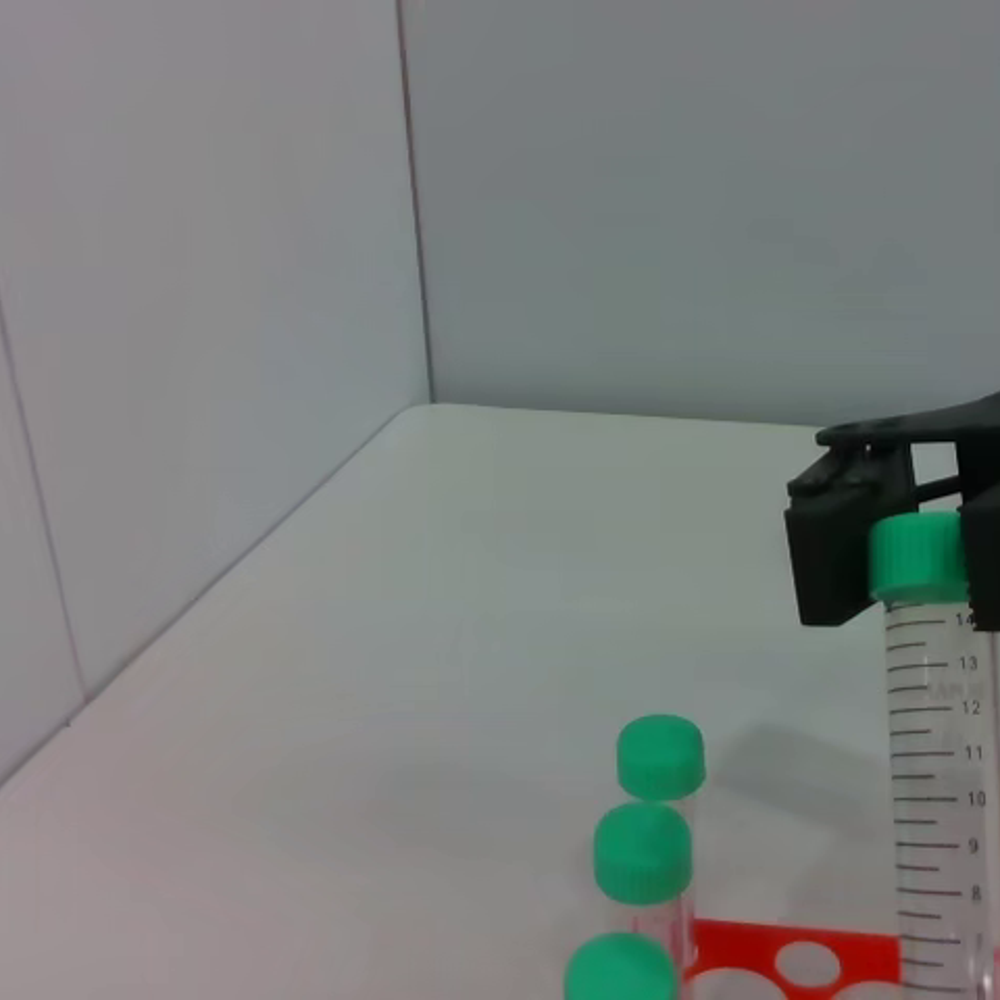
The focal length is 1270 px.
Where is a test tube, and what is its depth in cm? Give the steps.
Location: (615, 967)
Opposite edges: (567, 966), (673, 966)
Apparent size = 673 - 567 = 106 px
Physical size ~ 1.9 cm
Distance from the camera = focal length * physical size / apparent size = 1270 * 1.9 / 106 = 22.8 cm
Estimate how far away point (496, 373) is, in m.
0.826
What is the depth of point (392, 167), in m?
0.747
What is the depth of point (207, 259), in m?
0.561
